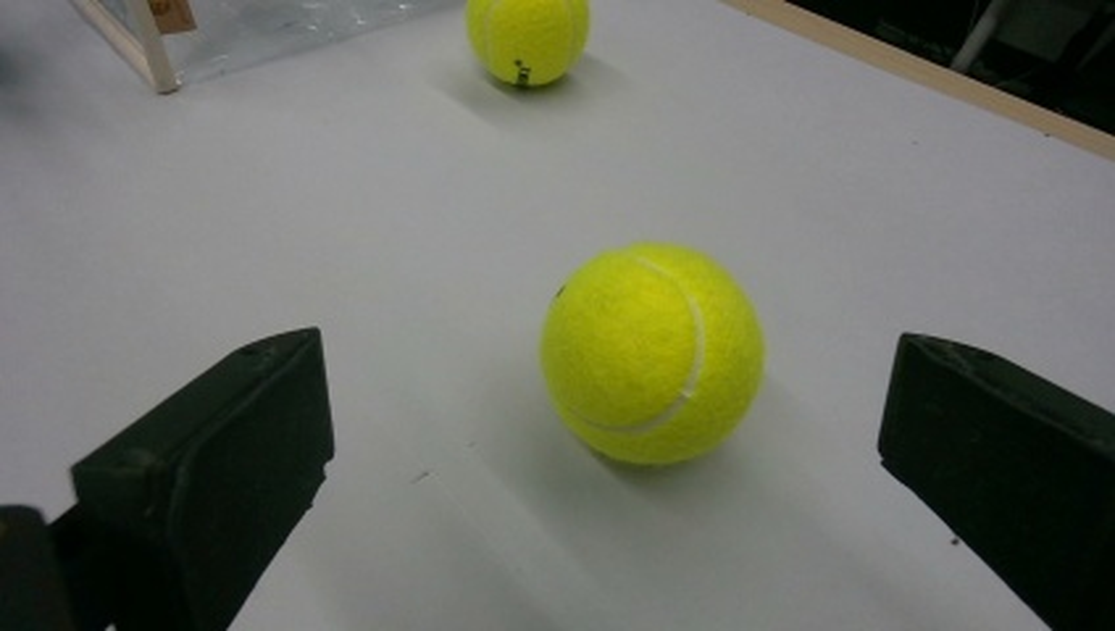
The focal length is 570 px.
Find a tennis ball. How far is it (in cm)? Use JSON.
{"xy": [653, 335], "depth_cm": 14.3}
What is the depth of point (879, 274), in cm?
25.2
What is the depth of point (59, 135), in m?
0.275
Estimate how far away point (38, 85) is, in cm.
29.9
